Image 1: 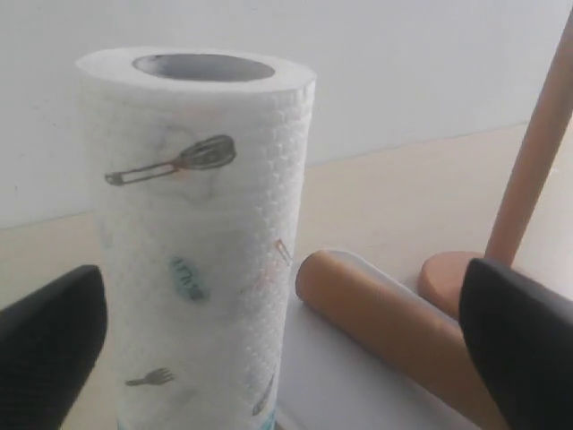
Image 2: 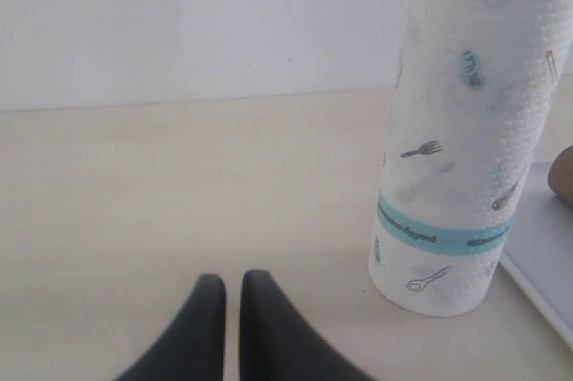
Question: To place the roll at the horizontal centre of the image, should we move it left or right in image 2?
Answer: left

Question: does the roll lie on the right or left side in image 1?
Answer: left

